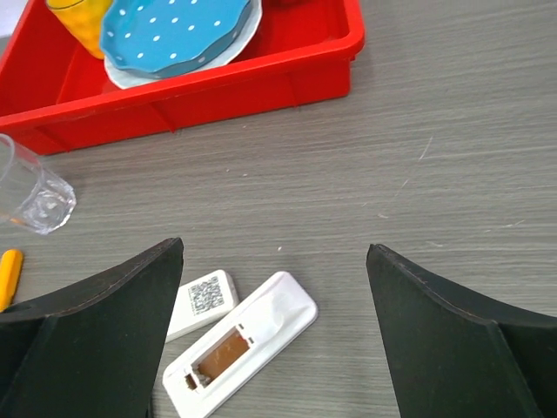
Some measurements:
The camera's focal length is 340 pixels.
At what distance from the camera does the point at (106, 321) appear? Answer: 8.7 centimeters, roughly.
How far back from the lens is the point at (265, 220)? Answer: Close to 32.5 centimeters.
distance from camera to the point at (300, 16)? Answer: It's 43.3 centimeters away.
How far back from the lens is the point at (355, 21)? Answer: About 29.8 centimeters.
